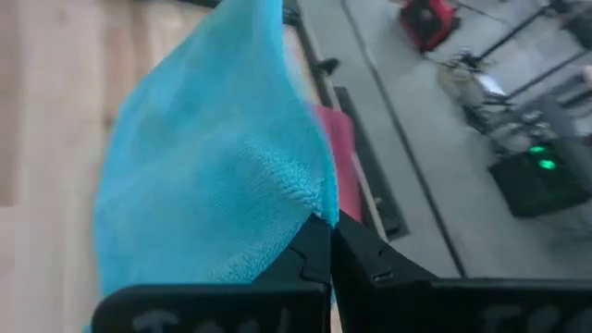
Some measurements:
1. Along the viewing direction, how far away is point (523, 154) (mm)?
2568 millimetres
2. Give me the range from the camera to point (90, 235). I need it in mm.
360 millimetres
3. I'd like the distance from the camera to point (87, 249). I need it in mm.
353 millimetres
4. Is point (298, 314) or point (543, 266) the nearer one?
point (298, 314)
